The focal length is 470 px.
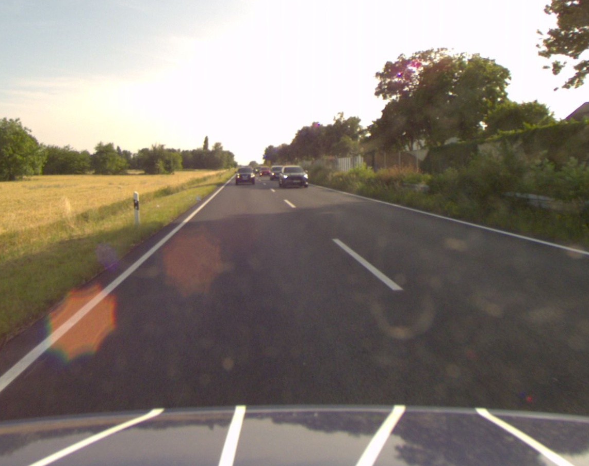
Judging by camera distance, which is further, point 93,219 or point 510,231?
point 93,219

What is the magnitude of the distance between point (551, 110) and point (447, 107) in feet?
30.9

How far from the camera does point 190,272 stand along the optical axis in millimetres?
7656

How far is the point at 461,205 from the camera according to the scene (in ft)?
49.7

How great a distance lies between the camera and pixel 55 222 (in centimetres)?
1698

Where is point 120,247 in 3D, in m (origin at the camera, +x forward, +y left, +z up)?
(9.68, 3.72, -0.31)

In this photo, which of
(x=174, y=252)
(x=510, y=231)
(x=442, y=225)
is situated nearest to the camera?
(x=174, y=252)

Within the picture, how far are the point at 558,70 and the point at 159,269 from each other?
2927 centimetres

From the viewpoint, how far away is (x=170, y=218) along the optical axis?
598 inches

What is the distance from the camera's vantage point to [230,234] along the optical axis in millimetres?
11774

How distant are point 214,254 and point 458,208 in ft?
27.2

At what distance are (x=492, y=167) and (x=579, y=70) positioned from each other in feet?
60.4

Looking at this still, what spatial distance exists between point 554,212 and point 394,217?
15.2ft

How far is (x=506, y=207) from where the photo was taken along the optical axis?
502 inches

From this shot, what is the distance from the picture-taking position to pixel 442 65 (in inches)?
1975

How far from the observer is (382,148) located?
76.7 meters

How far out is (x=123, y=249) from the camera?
31.6ft

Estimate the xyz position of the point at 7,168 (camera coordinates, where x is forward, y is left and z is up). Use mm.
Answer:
(63850, 42267, 9325)

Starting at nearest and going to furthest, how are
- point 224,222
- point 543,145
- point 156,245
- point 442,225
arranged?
point 156,245 < point 442,225 < point 224,222 < point 543,145

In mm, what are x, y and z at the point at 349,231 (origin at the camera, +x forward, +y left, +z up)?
(11871, -1270, 74)

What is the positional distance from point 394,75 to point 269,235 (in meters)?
52.4

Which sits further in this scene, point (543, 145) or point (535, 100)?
point (535, 100)

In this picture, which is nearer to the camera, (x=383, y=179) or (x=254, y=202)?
(x=254, y=202)
